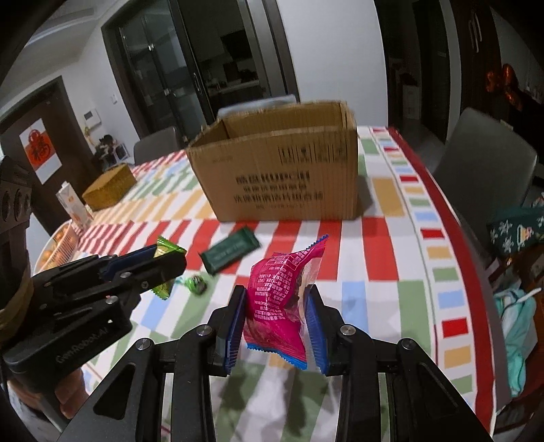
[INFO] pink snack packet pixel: (282, 292)
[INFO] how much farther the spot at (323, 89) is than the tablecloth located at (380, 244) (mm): 821
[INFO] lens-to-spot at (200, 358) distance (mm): 62
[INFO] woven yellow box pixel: (108, 185)
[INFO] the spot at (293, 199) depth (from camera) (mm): 292
